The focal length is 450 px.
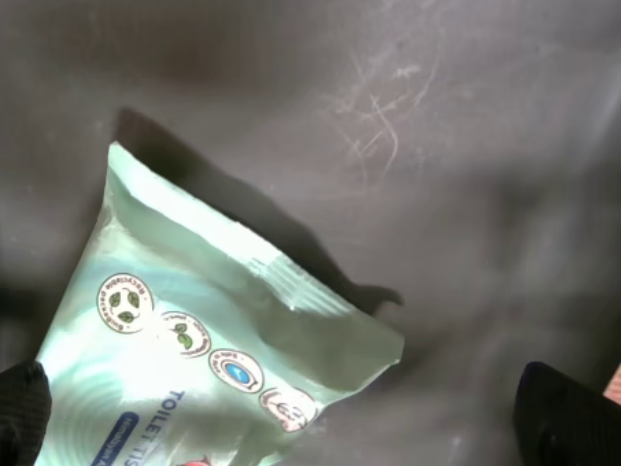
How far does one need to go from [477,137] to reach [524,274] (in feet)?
0.129

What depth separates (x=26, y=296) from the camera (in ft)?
0.414

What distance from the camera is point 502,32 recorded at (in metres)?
0.100

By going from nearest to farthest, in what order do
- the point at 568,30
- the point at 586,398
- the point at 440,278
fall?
1. the point at 586,398
2. the point at 568,30
3. the point at 440,278

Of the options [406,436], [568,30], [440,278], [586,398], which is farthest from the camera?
[406,436]

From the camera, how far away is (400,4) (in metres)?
0.099

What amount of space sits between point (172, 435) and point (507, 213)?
0.103m

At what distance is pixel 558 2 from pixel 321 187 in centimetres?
6.5

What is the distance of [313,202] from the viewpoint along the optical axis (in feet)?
0.380

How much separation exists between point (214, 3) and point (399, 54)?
4.4 cm

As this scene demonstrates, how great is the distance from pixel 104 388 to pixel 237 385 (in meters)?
0.035

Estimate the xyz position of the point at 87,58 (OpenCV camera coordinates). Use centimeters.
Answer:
(-5.4, -4.2, 10.3)

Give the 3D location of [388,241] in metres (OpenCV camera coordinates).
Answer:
(0.020, 0.002, 0.119)

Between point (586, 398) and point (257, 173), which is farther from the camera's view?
point (257, 173)

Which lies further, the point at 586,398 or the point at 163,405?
the point at 163,405

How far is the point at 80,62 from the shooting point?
0.103 m

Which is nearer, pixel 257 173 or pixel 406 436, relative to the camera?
pixel 257 173

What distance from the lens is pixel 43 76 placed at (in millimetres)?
104

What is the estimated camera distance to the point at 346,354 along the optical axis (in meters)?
0.115

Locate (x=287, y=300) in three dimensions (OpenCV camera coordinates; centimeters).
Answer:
(-0.6, 1.7, 11.3)

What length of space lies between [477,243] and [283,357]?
5.8 cm

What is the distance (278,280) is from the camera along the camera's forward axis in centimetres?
11.2

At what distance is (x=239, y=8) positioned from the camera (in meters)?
0.099
